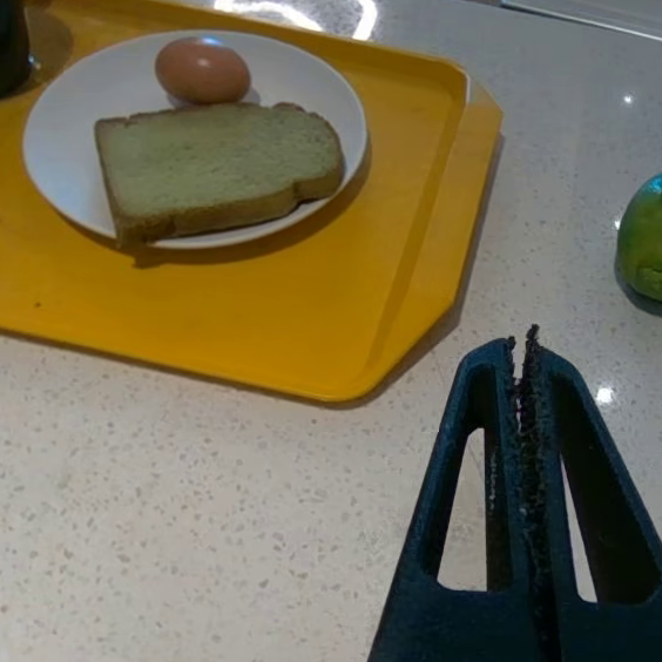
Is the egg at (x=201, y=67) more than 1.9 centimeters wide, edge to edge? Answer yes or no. yes
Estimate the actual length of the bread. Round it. 13 centimeters
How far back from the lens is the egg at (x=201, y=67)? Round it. 46 centimeters
